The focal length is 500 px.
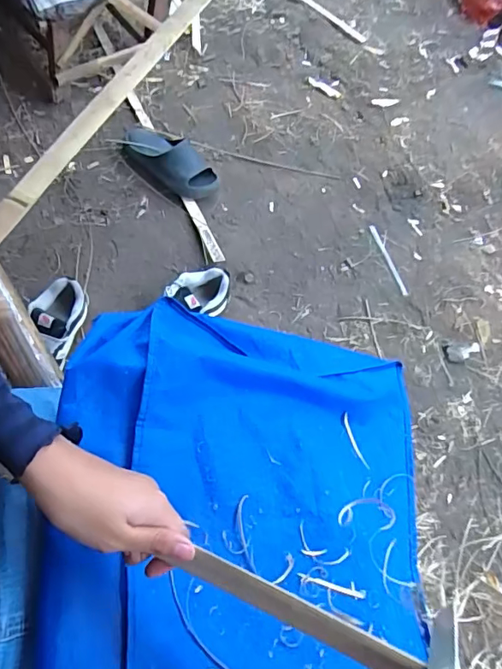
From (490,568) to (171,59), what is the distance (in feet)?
5.09

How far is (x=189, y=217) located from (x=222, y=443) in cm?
92.0

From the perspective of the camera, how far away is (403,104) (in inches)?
64.01

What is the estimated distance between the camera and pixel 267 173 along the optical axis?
1.43 m

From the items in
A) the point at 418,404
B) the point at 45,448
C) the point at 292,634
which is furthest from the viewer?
the point at 418,404

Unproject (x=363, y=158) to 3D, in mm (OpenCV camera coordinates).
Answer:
(309, -526, 1530)

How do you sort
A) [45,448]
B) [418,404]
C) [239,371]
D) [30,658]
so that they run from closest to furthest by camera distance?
[45,448]
[30,658]
[239,371]
[418,404]

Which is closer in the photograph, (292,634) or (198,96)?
(292,634)

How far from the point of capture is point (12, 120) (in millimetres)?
1295

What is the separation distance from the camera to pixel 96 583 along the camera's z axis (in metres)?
0.40

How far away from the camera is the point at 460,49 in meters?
1.75

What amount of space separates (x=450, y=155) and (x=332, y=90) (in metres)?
0.41

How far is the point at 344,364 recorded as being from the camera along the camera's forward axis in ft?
2.06

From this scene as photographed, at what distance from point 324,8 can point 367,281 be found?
1.04 metres

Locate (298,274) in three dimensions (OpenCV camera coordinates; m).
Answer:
(0.106, -0.160, 1.331)

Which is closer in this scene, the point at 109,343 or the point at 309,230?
the point at 109,343

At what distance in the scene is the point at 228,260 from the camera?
4.222 feet

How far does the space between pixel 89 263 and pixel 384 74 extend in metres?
1.16

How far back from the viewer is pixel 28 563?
0.38 metres

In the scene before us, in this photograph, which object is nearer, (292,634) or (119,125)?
(292,634)

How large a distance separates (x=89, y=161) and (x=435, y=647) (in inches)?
50.96

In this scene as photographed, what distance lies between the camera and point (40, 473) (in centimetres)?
31.5

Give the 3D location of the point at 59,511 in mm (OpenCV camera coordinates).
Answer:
(-130, 116, 318)
